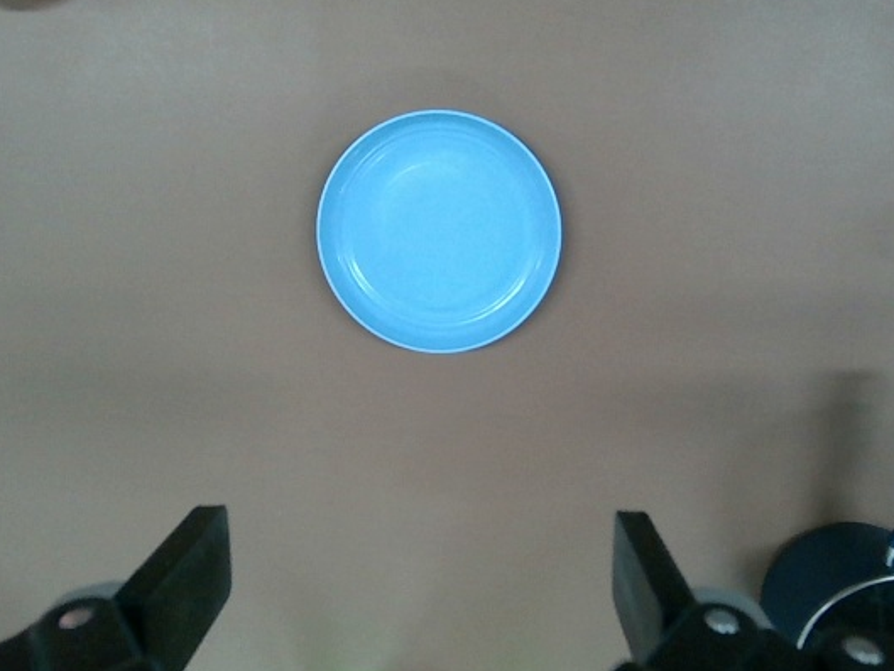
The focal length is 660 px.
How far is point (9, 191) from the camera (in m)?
0.555
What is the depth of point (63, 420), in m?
0.602
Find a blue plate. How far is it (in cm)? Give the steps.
Pixel: (438, 218)
Endpoints: (318, 231), (560, 231)
Apparent size = 560 − 318 = 242 px
Real size ≈ 20.0 cm
Distance from the camera = focal length × real size / apparent size = 660 × 20.0 / 242 = 54.5 cm
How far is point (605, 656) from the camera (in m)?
0.644
